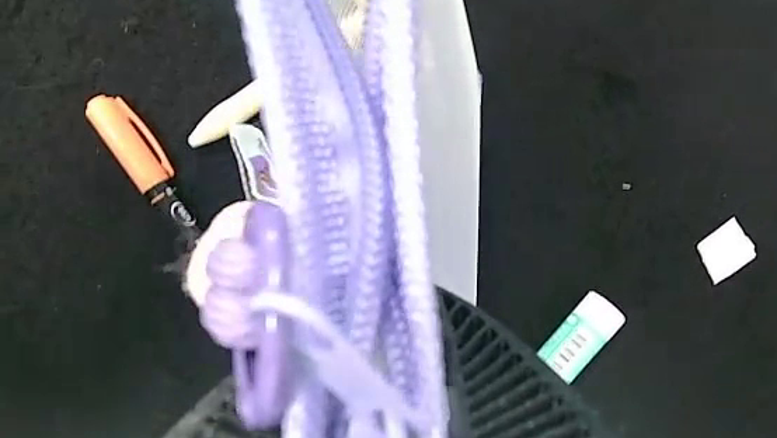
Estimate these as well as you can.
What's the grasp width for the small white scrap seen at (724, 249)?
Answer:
0.024 m.
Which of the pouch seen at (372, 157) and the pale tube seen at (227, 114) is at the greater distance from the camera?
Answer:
The pale tube.
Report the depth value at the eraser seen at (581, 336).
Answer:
0.282 m.
